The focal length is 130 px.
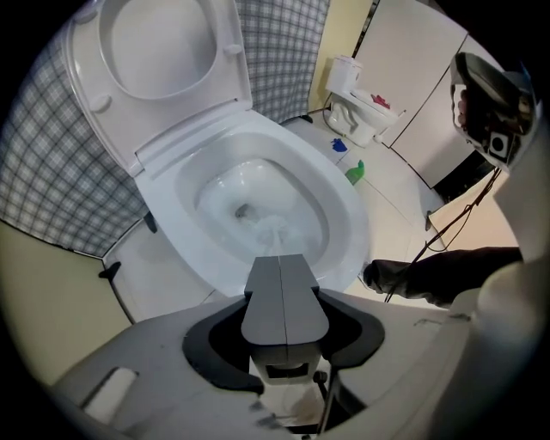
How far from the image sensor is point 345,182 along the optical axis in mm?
243

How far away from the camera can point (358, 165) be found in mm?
595

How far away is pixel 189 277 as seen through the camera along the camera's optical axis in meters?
0.498

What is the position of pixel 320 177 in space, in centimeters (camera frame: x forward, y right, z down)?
(25.3, 8.8, -9.3)

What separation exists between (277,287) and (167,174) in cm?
30.0

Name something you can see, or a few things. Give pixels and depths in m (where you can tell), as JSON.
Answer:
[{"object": "toilet brush", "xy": [271, 229]}, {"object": "toilet bowl", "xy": [344, 219], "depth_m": 0.224}]

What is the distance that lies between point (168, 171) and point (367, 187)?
3.597 feet

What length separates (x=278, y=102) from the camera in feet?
2.295

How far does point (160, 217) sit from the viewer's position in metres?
0.180

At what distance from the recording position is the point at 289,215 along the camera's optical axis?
39.2 centimetres

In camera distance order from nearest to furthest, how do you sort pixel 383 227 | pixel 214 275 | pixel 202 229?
pixel 214 275 < pixel 202 229 < pixel 383 227

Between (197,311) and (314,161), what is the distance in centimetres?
29.9

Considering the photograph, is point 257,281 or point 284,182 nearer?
point 257,281

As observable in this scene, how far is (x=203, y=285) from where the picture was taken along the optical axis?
1.619 ft

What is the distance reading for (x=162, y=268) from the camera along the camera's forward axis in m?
0.489

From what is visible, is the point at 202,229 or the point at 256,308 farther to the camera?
the point at 202,229

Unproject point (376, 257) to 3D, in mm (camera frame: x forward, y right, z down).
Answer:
(653, 590, 211)

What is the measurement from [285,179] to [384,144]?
5.535ft
